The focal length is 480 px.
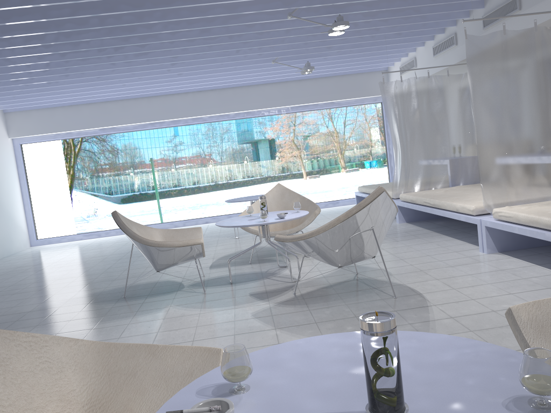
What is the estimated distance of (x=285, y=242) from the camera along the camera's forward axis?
134 inches

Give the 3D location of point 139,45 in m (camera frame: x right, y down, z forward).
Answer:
(-1.58, -1.87, 5.52)

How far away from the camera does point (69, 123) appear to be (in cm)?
858

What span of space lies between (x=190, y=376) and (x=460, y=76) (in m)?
5.98

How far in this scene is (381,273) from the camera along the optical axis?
3.86 metres

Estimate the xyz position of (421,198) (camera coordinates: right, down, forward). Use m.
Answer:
(1.66, -0.09, 5.43)

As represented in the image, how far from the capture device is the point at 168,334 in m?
3.03

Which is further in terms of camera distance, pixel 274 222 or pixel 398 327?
pixel 274 222

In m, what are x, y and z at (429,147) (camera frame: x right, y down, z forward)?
(2.03, -0.78, 6.29)

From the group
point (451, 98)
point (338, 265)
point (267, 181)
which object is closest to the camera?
point (338, 265)

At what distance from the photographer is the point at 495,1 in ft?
17.2

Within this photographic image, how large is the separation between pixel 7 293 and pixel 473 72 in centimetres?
494

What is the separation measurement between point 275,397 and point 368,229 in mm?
2406

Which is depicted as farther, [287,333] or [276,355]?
[287,333]

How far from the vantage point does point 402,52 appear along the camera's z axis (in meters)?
7.53

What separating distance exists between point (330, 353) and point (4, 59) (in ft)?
18.7

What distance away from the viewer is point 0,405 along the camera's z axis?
4.12 ft

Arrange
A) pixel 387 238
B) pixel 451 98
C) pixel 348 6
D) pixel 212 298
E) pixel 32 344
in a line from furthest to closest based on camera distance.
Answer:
pixel 451 98
pixel 387 238
pixel 348 6
pixel 212 298
pixel 32 344

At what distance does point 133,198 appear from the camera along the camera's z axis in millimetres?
10528

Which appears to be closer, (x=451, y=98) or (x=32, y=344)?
(x=32, y=344)

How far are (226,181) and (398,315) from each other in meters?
8.11

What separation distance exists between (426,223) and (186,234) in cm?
310

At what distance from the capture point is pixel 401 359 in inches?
41.7
